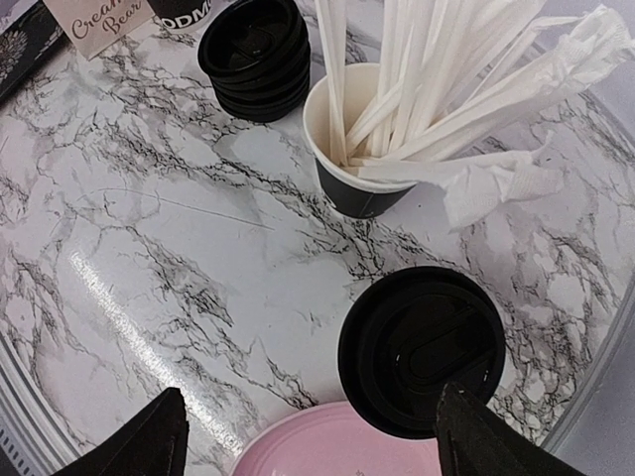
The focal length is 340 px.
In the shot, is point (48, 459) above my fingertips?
No.
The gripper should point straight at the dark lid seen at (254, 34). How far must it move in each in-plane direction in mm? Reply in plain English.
In the wrist camera view, aligning the jaws with the dark lid seen at (254, 34) takes a move of 45 mm to the left and 129 mm up.
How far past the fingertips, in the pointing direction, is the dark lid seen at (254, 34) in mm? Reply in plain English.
The gripper's remaining advance to be level with the dark lid seen at (254, 34) is 235 mm.
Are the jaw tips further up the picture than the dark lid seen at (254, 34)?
No.
